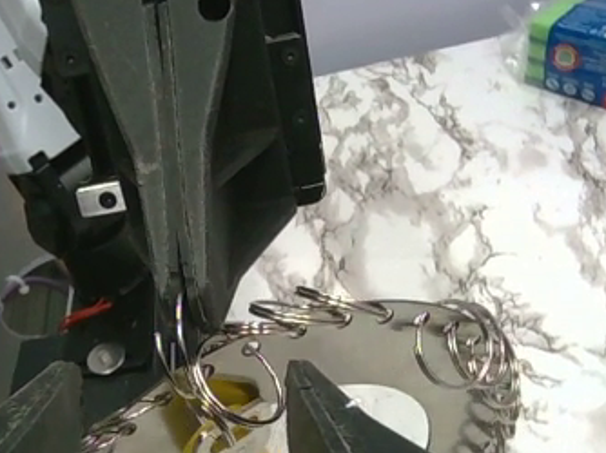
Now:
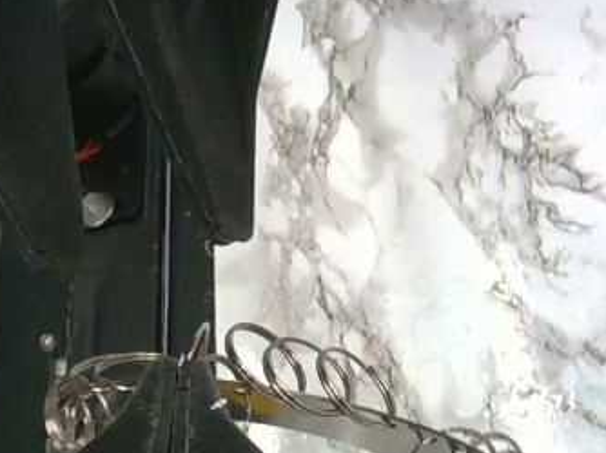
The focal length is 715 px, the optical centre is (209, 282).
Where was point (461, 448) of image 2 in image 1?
out of view
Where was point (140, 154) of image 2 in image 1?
[150, 311]
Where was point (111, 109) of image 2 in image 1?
[125, 269]
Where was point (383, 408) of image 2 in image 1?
out of view
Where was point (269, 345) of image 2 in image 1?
out of view
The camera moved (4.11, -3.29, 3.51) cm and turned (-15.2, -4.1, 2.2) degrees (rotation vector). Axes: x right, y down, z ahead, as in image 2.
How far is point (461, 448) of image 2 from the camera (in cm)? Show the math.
In image 1: out of view, so can't triangulate
Estimated depth ≈ 34.9 cm
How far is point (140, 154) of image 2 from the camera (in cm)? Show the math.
In image 1: (150, 311)
Lens distortion: small
Without the rotation = (150, 311) rotated by (15.2, 4.1, -2.2) degrees = (198, 120)
Disparity in x = 198 - 140 = 58 px
Pixels from centre = 198 - 209 = -11 px
Depth = (focal length × move right - pixels from centre × move ahead) / disparity = (715 × 4.11 - (-11) × 3.51) / 58 = (2938.65 - (-38.61)) / 58 = 2977.26 / 58 = 51.3 cm
